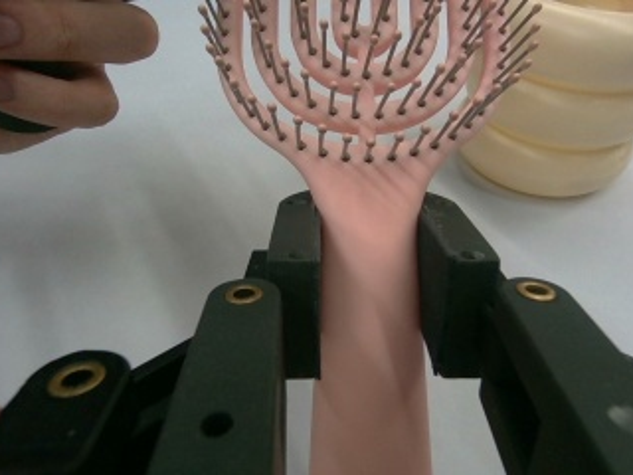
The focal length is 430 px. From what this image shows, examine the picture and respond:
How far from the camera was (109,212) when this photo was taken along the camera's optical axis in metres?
0.246

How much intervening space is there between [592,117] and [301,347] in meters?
0.199

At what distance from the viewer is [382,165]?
0.099 metres

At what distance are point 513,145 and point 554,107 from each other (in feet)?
0.100

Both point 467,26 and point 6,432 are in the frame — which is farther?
point 467,26

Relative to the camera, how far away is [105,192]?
25.7 cm

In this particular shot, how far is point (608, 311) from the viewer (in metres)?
0.192

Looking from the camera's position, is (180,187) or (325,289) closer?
(325,289)

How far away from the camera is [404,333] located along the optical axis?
0.094 metres

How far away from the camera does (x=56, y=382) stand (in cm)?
6.0

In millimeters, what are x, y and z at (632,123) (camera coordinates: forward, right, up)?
(207, 157, 57)

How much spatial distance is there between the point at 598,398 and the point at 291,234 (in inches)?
2.29

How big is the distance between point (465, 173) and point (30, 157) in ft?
0.913

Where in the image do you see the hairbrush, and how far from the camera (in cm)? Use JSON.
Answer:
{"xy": [370, 285], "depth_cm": 9.4}

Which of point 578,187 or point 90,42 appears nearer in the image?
point 90,42

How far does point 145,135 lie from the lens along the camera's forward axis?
0.979 feet

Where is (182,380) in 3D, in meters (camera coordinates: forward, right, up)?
(0.056, -0.017, -0.019)

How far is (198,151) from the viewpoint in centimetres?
28.4
